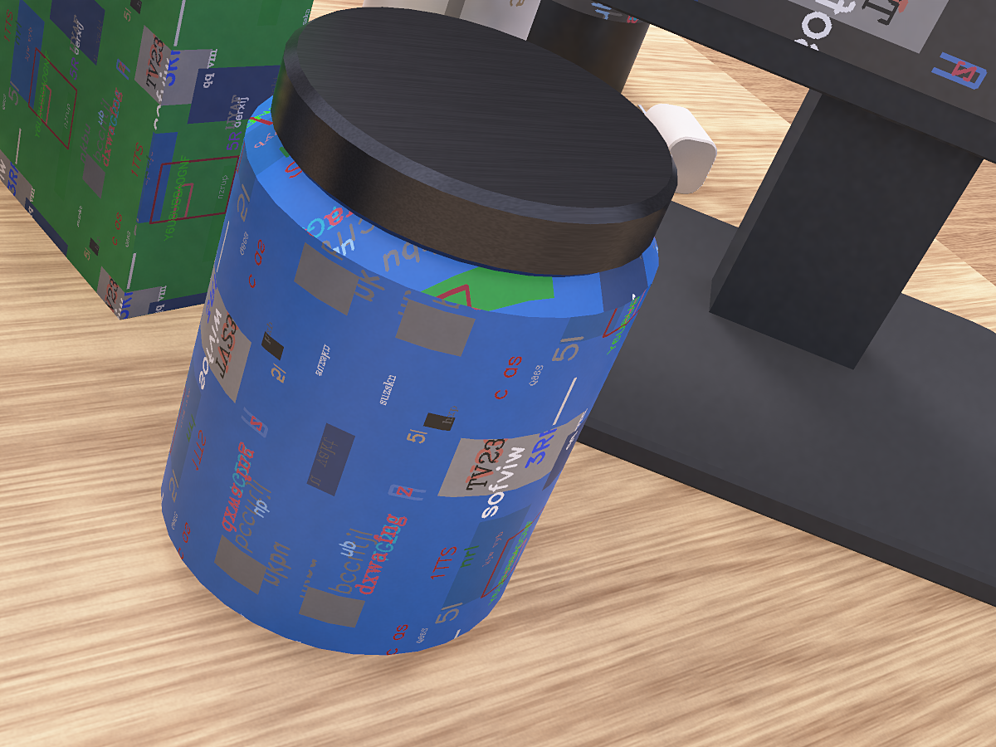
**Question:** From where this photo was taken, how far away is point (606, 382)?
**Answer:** About 384 millimetres

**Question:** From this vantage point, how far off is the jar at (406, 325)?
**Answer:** About 223 millimetres

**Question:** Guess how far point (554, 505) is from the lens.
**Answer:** About 346 millimetres

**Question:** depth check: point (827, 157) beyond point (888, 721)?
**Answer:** Yes

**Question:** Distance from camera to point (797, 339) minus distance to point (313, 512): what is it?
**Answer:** About 190 millimetres

